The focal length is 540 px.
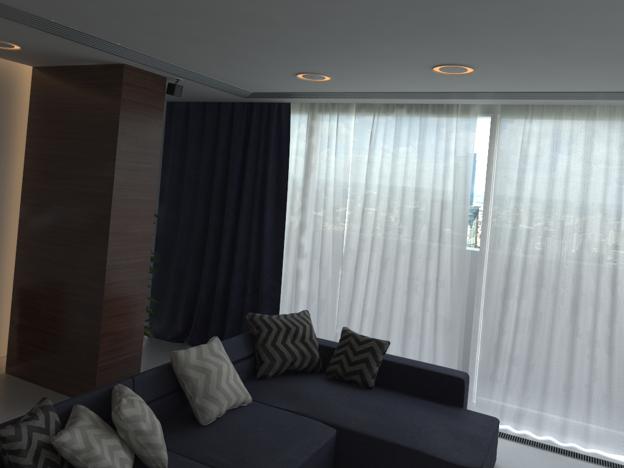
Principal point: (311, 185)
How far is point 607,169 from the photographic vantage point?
399cm

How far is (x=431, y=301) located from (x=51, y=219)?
3.21 meters

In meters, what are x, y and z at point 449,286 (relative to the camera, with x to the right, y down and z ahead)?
(1.16, 0.85, 4.54)

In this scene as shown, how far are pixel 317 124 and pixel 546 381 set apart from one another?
2932 mm

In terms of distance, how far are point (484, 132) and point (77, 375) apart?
12.4ft

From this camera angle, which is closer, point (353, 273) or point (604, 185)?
point (604, 185)

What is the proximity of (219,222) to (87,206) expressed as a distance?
167 cm

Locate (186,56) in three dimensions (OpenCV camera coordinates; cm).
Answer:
(-84, -86, 358)

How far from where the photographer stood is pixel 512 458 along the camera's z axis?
3750mm

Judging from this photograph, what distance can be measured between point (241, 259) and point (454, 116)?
2.47 m

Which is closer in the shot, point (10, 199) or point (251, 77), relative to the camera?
point (251, 77)

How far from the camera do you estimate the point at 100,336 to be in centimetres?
400

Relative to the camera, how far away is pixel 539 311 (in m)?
4.15

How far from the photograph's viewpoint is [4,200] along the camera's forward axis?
4469 mm

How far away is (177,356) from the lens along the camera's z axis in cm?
324

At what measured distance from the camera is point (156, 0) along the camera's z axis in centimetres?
248

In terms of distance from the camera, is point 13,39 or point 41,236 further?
point 41,236

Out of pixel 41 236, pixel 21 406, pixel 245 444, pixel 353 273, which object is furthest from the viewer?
pixel 353 273

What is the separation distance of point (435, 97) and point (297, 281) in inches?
85.0

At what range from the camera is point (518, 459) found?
12.3 ft

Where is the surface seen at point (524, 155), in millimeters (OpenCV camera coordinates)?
(1665, -237, 4220)

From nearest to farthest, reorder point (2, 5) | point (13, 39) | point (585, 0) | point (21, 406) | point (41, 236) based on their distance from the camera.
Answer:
point (585, 0), point (2, 5), point (13, 39), point (21, 406), point (41, 236)

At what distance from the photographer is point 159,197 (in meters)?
5.91
